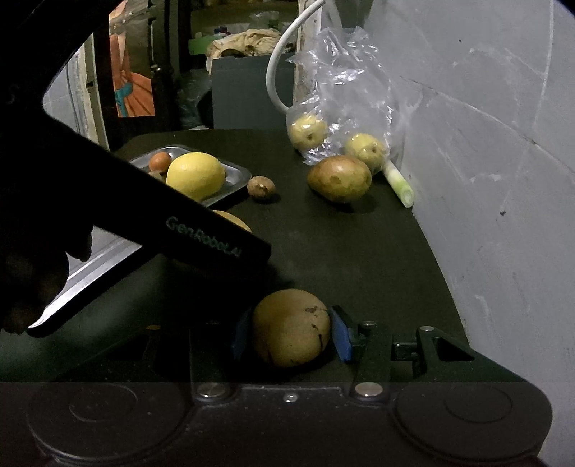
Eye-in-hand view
Along the camera's viewing axis, the pear seen at (291,327) is 12.3 cm out.
Along the camera's viewing axis, the spot at pixel (360,402) is 5.1 cm out.
Along the camera's viewing axis, the tray seen at (238,172) is 31.2 cm out.
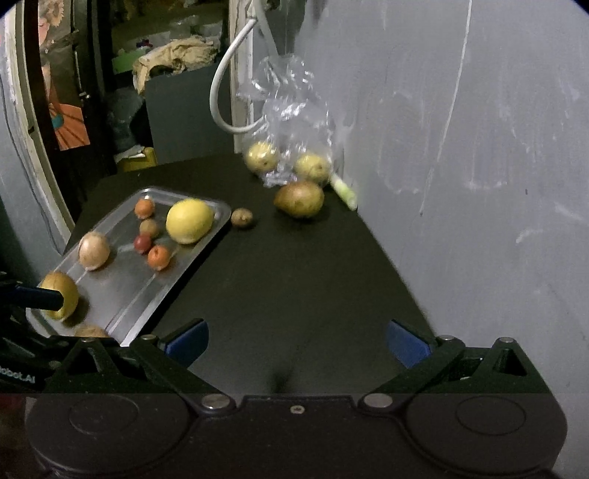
Along the camera's viewing axis, the pale green stalk seen at (344,192) is 43.1 cm out.
Along the camera's viewing axis, the spot at pixel (398,304) is 29.7 cm out.
Along the camera's viewing axis, the spot at pixel (111,126) is 133.5 cm out.
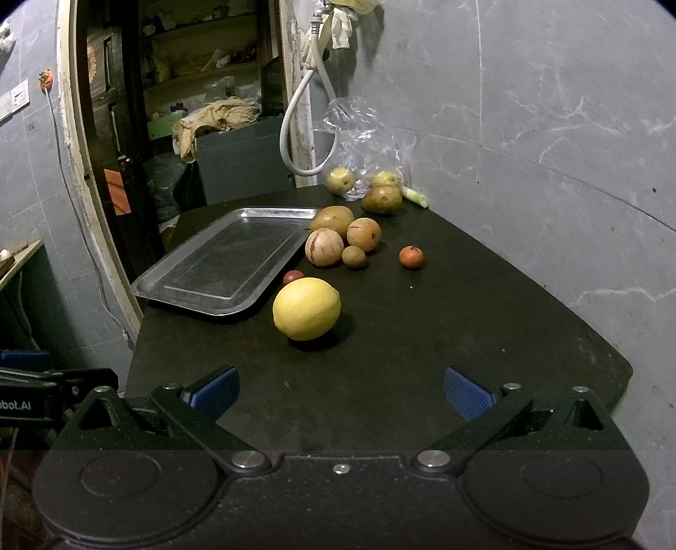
Along the camera's viewing axis, the tan round fruit seen at (363,234) is 40.8 cm out.
Along the camera's viewing axis, the spot at pixel (313,62) is 66.2 cm out.
Along the camera's viewing axis, the large round yellow citrus fruit seen at (306,309) is 26.3 cm out.
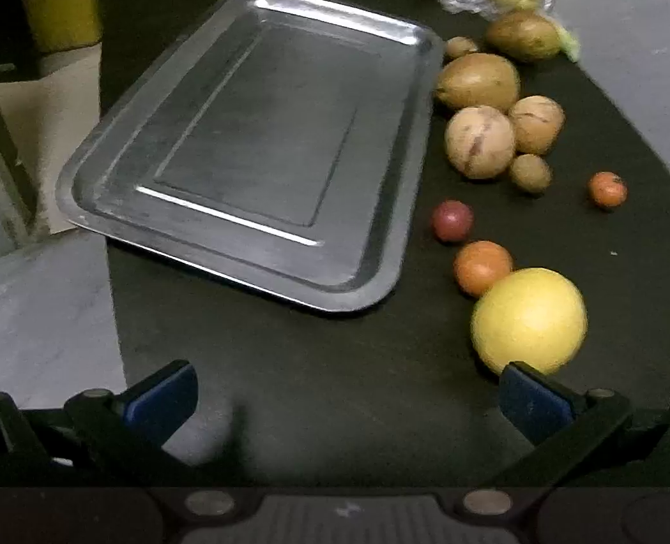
Along the camera's viewing axis, the brownish fruit seen at (524,36) is 38.2 cm out.
Along the camera's viewing axis, the red plum seen at (452,220) is 26.7 cm out.
Along the camera's viewing axis, the empty metal tray seen at (191,198) is 27.0 cm out.
